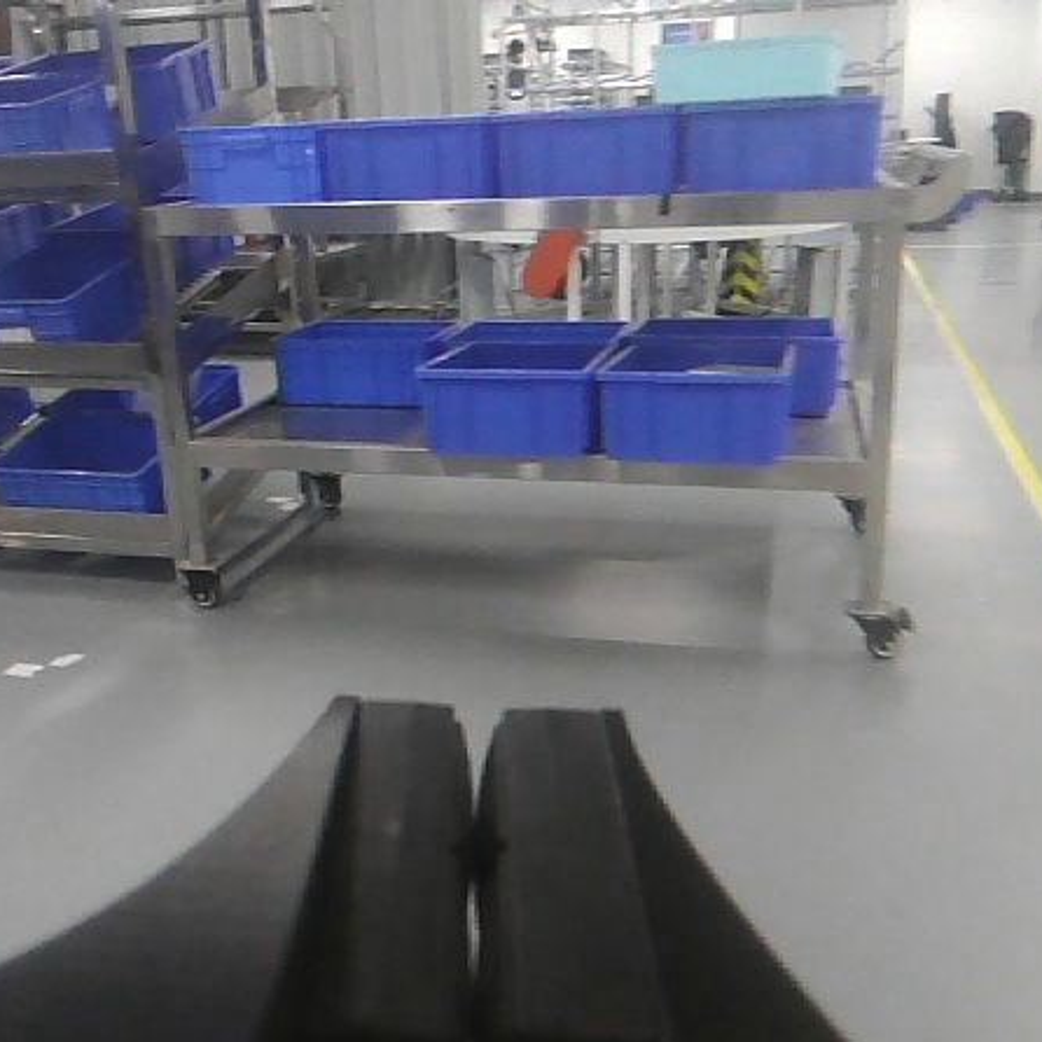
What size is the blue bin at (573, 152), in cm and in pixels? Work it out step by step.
Actual span ≈ 31.3 cm
Endpoints: (499, 155), (677, 149)
Span in the image = √((677 - 499)² + (155 - 149)²) = 178 px
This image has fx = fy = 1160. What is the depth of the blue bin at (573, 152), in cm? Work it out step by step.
Distance = focal length × actual span / span in the image = 1160 × 31.3 / 178 = 204.0 cm
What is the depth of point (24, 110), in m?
2.315
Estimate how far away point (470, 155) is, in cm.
209.9
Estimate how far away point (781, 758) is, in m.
1.817
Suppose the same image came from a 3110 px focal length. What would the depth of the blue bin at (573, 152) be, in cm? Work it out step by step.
Distance = focal length × actual span / span in the image = 3110 × 31.3 / 178 = 546.9 cm
